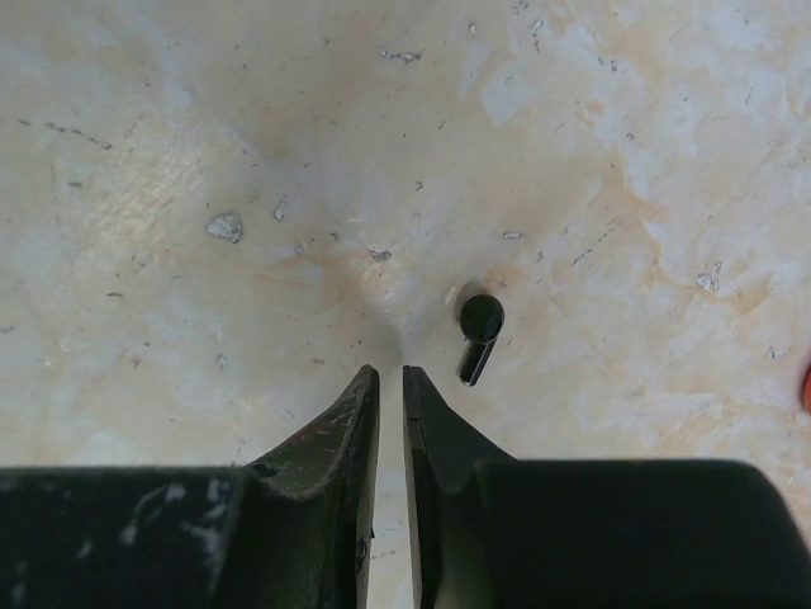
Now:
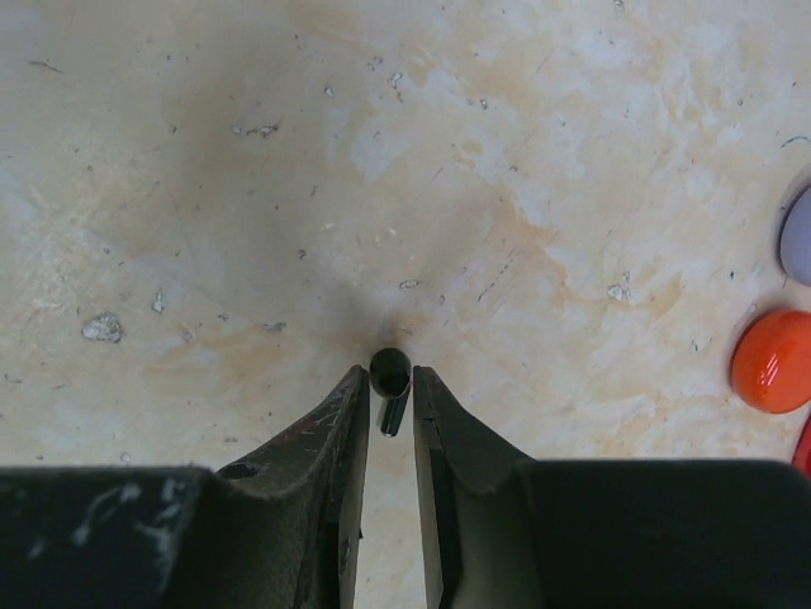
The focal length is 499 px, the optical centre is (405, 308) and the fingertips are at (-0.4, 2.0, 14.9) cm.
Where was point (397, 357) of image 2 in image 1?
[491, 304]
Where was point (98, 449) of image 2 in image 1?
[199, 347]
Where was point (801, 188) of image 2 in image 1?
out of view
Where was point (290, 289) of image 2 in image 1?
[402, 220]
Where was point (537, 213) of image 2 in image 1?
[644, 186]
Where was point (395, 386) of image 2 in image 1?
[488, 331]
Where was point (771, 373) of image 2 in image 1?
out of view
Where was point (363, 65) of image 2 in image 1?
[508, 7]
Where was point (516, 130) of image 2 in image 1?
[639, 97]
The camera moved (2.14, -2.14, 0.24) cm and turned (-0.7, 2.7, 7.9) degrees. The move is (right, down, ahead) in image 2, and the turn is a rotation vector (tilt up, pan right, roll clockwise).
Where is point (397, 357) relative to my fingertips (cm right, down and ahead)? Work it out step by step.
Match in image 1: (491, 304)
Lens distortion: small
With the camera's turn undone = (491, 304) rotated by (0.7, -2.7, -7.9) degrees = (465, 288)
Disparity in y = 288 - 357 = -69 px
Pixels from centre = 288 - 308 = -20 px
Depth = (focal length × move down - pixels from centre × move ahead) / disparity = (499 × (-2.14) - (-20) × 0.24) / (-69) = (-1067.86 - (-4.8)) / (-69) = -1063.06 / (-69) = 15.4 cm
Right of the camera = (x - centre x) × depth / focal length = (397 - 405) × 15.4 / 499 = -0.2 cm
Down from the camera = (y - centre y) × depth / focal length = (357 - 308) × 15.4 / 499 = 1.5 cm
From the fingertips = (right, down, depth) - fingertips = (-0.2, 1.5, 15.4) - (-0.4, 2.0, 14.9) = (0.2, -0.5, 0.5) cm
Between the fingers? maybe
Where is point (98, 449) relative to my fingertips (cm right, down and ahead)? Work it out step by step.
Match in image 1: (199, 347)
Lens distortion: small
With the camera's turn undone = (199, 347) rotated by (0.7, -2.7, -7.9) degrees = (178, 372)
Disparity in x = 178 - 98 = 80 px
Pixels from centre = 178 - 405 = -227 px
Depth = (focal length × move right - pixels from centre × move ahead) / disparity = (499 × 2.14 - (-227) × 0.24) / 80 = (1067.86 - (-54.48)) / 80 = 1122.34 / 80 = 14.0 cm
Right of the camera ≈ -8.8 cm
Down from the camera ≈ 4.0 cm
From the fingertips = (right, down, depth) - fingertips = (-8.8, 4.0, 14.0) - (-0.4, 2.0, 14.9) = (-8.4, 2.0, -0.9) cm
Between the fingers? no
